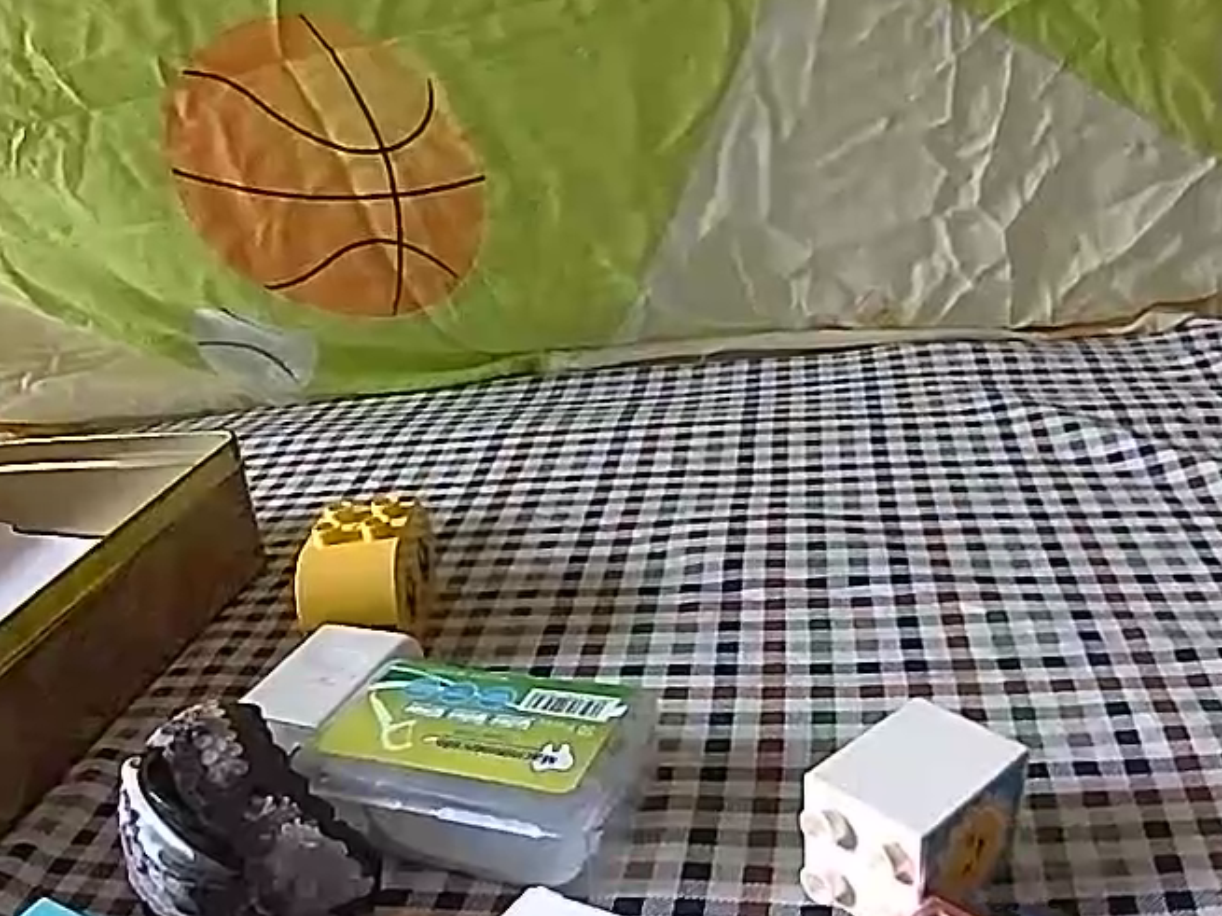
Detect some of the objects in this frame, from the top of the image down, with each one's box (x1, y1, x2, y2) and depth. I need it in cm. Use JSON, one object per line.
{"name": "yellow toy block", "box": [295, 496, 435, 634], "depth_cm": 34.4}
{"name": "clear plastic box", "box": [250, 627, 655, 886], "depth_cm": 25.0}

